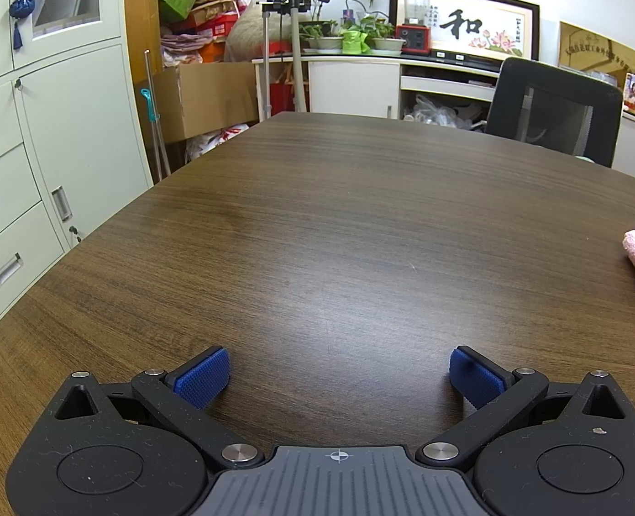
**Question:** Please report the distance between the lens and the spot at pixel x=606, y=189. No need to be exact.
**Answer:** 31 cm

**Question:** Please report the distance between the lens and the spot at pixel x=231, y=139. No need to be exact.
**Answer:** 43 cm

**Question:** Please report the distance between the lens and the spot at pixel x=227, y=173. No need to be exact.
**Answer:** 33 cm

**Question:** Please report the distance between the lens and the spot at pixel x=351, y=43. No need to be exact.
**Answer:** 124 cm

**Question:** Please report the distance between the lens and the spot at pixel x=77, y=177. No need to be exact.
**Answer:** 78 cm

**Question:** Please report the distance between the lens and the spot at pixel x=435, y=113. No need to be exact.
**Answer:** 130 cm

